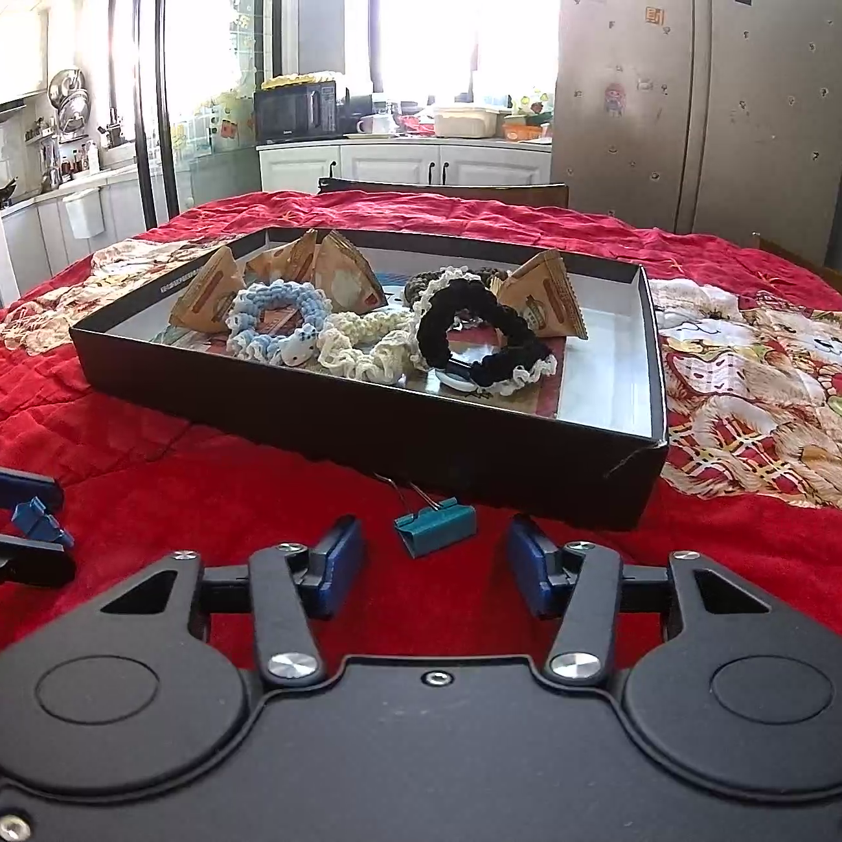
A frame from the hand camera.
### Suppose scene points in front of the lens get negative z values. Which object's z is the maximum of the two, the blue scrunchie near (x=293, y=349) or the teal binder clip?
the teal binder clip

### If the blue scrunchie near (x=293, y=349) and the teal binder clip swapped places, would the blue scrunchie near (x=293, y=349) look smaller to the camera afterward?
no

### After turning the image 90 degrees clockwise, is the blue scrunchie near (x=293, y=349) above or below the teal binder clip?
above

### Knock the teal binder clip into the blue scrunchie near (x=293, y=349): which way does the blue scrunchie near (x=293, y=349) go on camera, left or right?
left

